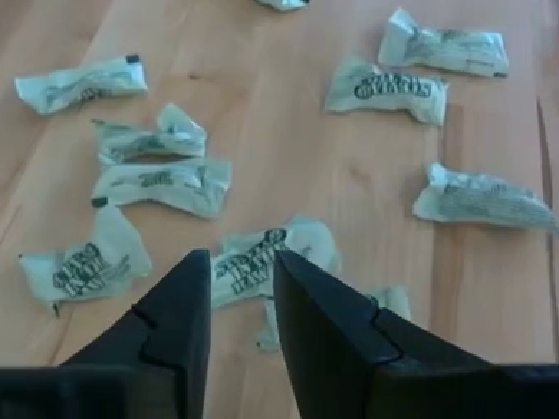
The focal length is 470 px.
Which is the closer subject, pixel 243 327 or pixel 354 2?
pixel 243 327

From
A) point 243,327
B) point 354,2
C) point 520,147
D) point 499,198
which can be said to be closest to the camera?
point 243,327

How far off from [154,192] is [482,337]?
0.442ft

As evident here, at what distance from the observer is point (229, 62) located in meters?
0.232

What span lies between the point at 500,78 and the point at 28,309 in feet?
0.778

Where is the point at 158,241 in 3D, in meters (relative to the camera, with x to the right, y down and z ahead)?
(-0.049, 0.013, 0.187)

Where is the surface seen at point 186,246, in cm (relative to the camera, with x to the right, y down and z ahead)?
(-3.8, 1.5, 18.7)

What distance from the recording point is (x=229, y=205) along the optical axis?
0.197 m

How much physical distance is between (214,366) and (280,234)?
0.181 ft

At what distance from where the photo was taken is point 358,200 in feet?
0.670

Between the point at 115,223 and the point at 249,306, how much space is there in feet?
0.194

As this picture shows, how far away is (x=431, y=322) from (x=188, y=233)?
9.8 cm

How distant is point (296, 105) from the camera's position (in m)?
0.223

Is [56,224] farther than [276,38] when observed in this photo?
No

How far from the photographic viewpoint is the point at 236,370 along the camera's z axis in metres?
0.168

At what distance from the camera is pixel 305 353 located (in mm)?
89

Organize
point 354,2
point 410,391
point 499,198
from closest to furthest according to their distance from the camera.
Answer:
point 410,391 → point 499,198 → point 354,2

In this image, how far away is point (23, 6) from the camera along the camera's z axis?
0.783 feet

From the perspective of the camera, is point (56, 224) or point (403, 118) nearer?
point (56, 224)

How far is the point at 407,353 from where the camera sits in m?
0.067

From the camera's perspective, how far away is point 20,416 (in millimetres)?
32

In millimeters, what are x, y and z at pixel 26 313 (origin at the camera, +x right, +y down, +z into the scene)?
(-97, 40, 168)
